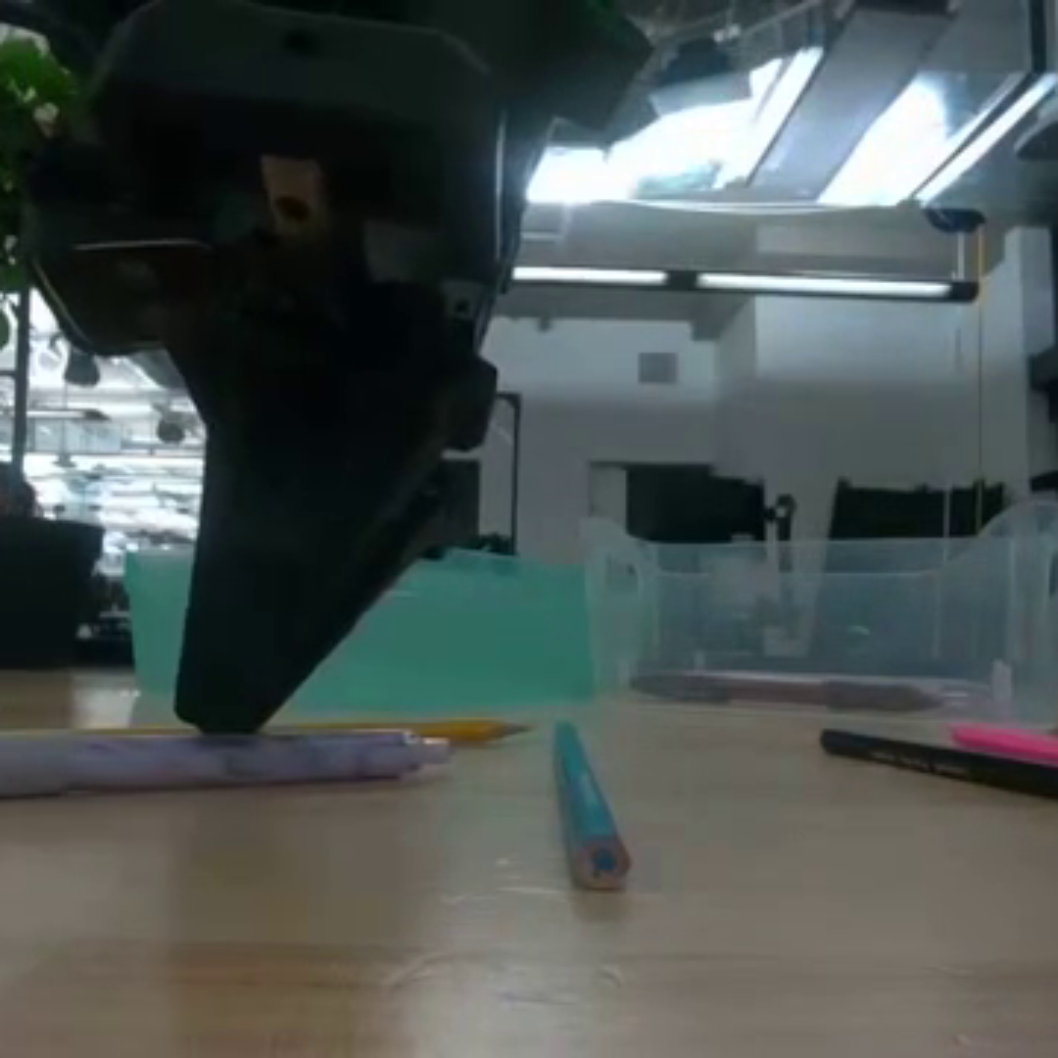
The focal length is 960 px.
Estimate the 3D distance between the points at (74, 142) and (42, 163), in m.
0.008
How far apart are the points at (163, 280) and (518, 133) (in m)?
0.094
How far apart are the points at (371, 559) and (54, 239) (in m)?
0.100
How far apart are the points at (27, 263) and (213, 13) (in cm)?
9.3
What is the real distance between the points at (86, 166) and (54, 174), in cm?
0.8
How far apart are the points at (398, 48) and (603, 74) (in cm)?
6.8
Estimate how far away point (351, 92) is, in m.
0.144
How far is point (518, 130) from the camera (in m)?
0.240
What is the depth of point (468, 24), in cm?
23.6
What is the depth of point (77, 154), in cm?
19.8
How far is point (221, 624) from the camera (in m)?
0.192
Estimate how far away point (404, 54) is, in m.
0.232
